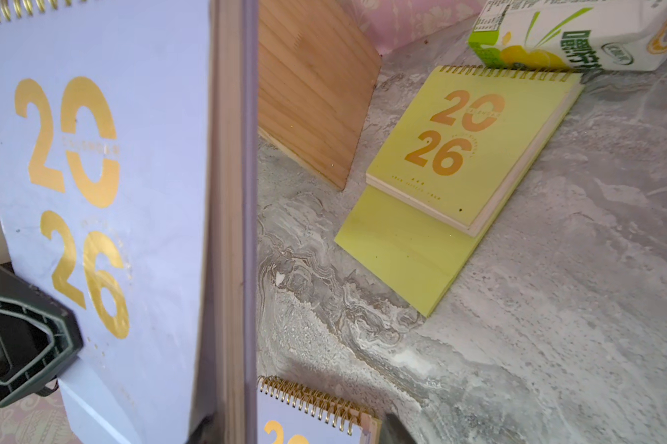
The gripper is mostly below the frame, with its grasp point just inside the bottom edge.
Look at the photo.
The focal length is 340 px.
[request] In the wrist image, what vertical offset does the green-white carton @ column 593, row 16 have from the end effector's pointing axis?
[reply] up 0.114 m
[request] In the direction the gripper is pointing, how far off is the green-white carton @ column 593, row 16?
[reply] 0.211 m
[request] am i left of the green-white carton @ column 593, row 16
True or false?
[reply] true
